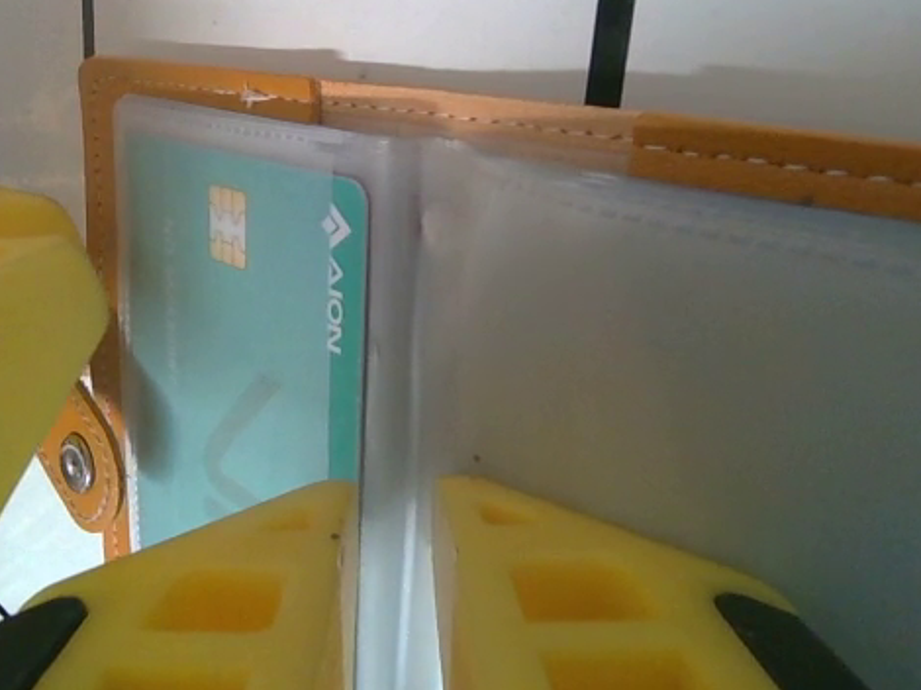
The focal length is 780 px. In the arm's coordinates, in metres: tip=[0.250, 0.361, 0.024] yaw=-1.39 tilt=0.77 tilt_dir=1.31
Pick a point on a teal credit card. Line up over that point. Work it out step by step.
Teal credit card: at (247, 247)
Going straight down, the gripper lands at: (413, 507)
Offset right in the image ≈ -0.029 m
Offset up in the image ≈ 0.030 m
Image right, in the arm's axes = (cos(yaw), sin(yaw)) = (cos(-1.39), sin(-1.39)) = (0.180, -0.984)
Image up, in the arm's axes = (-sin(yaw), cos(yaw)) = (0.984, 0.180)
Move = offset right × image right + offset up × image up = -0.029 × (0.180, -0.984) + 0.030 × (0.984, 0.180) = (0.024, 0.034) m
Goal = tip + move = (0.250, 0.361) + (0.024, 0.034) = (0.274, 0.395) m
Length of the move = √(0.024² + 0.034²) = 0.042 m
Lined up before the move (within 0.02 m)? 0.042 ≥ 0.02, so no
